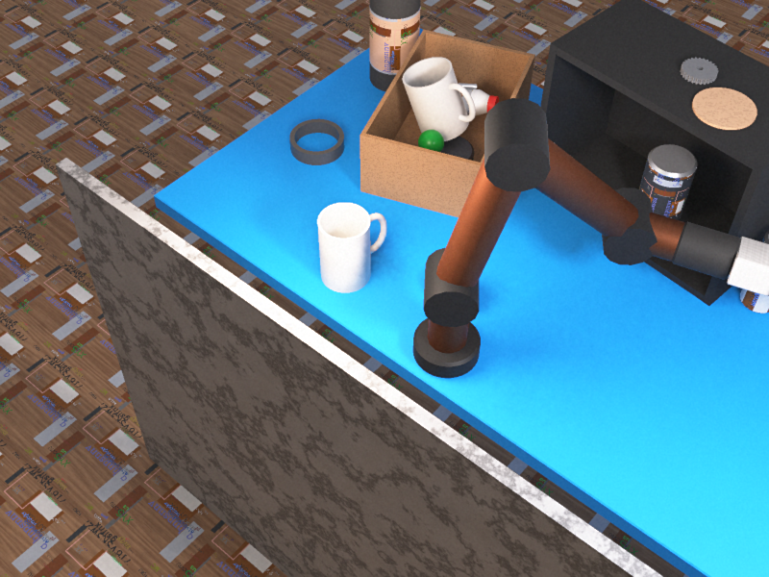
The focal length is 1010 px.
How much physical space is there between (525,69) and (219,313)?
2.221ft

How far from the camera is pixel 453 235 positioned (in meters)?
1.246

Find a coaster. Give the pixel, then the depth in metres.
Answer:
(724, 109), 1.354 metres

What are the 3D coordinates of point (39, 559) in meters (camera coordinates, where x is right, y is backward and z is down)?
(-0.657, -1.917, 0.516)

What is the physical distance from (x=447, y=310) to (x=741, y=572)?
1.574 feet

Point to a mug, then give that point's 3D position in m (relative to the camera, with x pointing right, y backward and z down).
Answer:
(347, 254), at (-0.053, -1.443, -0.049)

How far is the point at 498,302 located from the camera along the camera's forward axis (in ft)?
4.909

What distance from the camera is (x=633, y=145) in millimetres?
1697

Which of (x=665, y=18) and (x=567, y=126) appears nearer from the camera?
(x=665, y=18)

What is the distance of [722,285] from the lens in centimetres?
147.6

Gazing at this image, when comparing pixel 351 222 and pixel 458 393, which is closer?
pixel 458 393

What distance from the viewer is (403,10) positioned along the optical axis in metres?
1.692

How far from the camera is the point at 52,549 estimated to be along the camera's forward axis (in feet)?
6.333

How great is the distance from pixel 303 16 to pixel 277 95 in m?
0.389

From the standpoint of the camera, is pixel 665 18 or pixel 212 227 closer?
pixel 665 18

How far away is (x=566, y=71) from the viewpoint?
4.957 ft

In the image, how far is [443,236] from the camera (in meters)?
1.585

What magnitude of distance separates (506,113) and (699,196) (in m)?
0.633

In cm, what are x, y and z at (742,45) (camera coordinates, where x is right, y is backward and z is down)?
(107.2, -301.1, -72.7)
